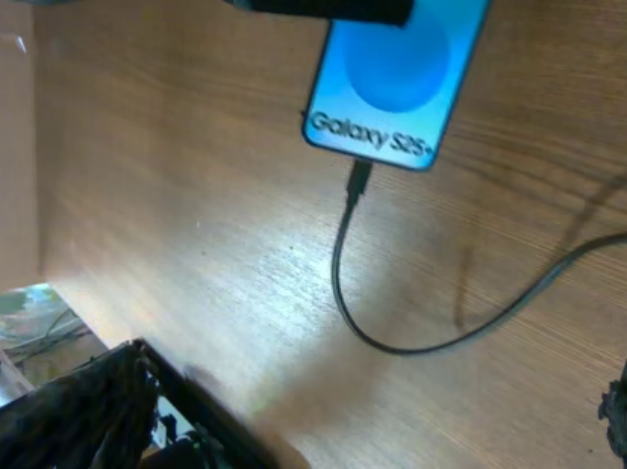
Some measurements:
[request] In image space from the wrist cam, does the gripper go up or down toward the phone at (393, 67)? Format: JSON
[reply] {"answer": "up"}
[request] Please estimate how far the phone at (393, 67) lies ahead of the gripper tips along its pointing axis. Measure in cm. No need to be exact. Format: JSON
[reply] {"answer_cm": 19}
